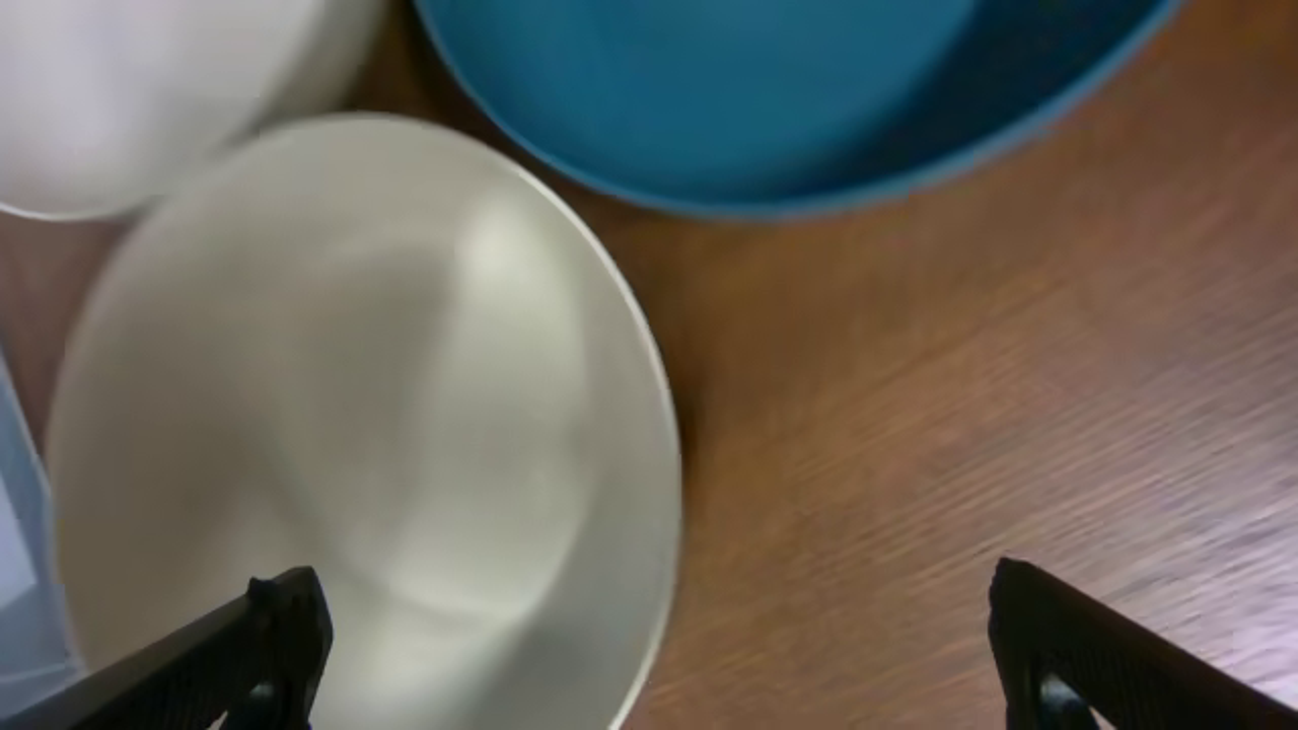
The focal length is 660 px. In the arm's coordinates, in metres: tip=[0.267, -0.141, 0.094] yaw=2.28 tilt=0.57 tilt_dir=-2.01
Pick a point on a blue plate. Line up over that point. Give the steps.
Blue plate: pixel (718, 108)
Going straight down, the gripper lands at: (734, 511)
Gap right in the image ≈ -0.003 m
Gap up in the image ≈ 0.122 m
Image right, in the arm's axes = (cos(yaw), sin(yaw)) = (cos(2.28), sin(2.28)) = (-0.651, 0.759)
Image up, in the arm's axes = (-sin(yaw), cos(yaw)) = (-0.759, -0.651)
Move = gap right * image right + gap up * image up = -0.003 * (-0.651, 0.759) + 0.122 * (-0.759, -0.651) = (-0.091, -0.082) m
New position = tip + move = (0.267, -0.141) + (-0.091, -0.082) = (0.176, -0.223) m
Length of the move = sqrt((-0.091)^2 + (-0.082)^2) = 0.122 m
Lined up before moving (within 0.02 m)? 0.122 >= 0.02, so no
